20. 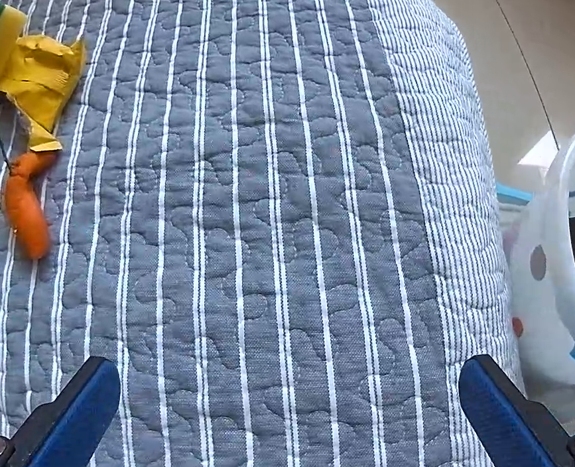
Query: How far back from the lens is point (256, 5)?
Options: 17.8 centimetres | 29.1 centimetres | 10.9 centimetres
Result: 29.1 centimetres
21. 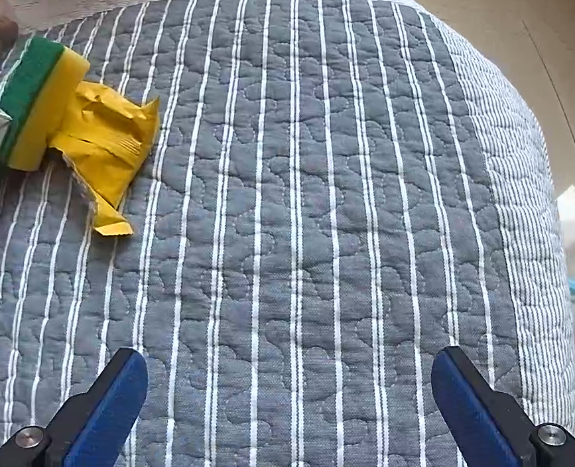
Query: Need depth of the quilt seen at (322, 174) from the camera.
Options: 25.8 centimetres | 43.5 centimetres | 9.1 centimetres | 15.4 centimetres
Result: 25.8 centimetres
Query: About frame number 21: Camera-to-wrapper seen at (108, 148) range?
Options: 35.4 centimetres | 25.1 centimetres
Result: 25.1 centimetres
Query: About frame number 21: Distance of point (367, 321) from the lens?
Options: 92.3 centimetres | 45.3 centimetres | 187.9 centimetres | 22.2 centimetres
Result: 22.2 centimetres
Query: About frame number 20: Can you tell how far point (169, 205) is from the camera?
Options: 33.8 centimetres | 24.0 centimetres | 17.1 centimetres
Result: 24.0 centimetres
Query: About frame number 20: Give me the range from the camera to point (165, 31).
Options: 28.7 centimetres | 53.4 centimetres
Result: 28.7 centimetres
